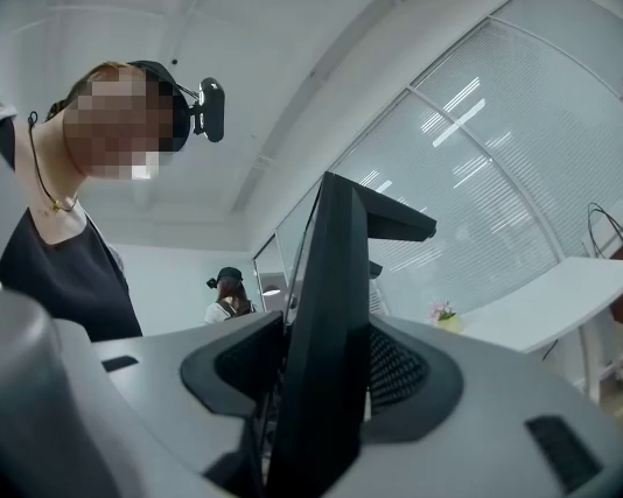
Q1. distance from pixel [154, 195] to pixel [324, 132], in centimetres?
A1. It comes to 295.1cm.

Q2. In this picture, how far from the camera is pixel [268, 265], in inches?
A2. About 107.4in.

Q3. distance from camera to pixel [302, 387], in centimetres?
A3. Somewhere near 7.4cm.

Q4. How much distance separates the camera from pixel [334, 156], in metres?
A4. 1.556m from the camera.

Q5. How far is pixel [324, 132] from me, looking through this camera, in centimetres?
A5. Close to 167.4cm.

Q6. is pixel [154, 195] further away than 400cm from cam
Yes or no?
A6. no

